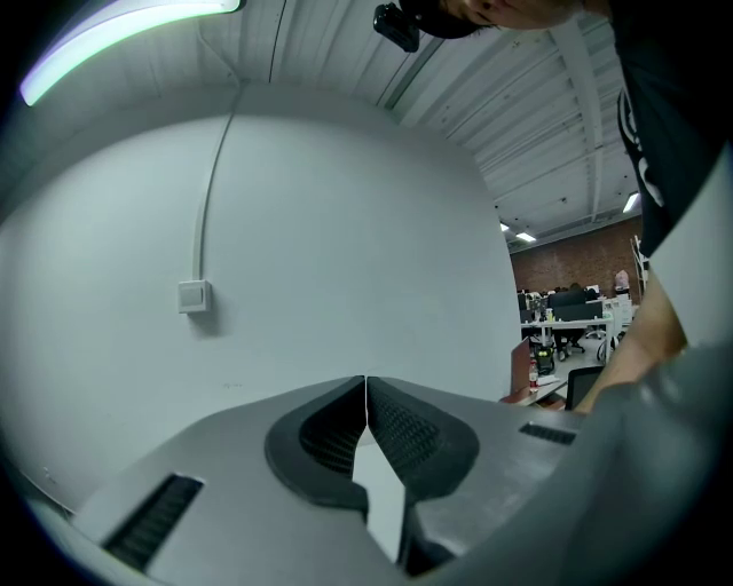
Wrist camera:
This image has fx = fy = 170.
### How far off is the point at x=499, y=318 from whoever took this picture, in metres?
1.081

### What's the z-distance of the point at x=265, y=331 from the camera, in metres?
0.480

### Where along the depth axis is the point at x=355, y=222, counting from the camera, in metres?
0.662

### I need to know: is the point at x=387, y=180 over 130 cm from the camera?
nope

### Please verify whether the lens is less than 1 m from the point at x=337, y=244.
yep

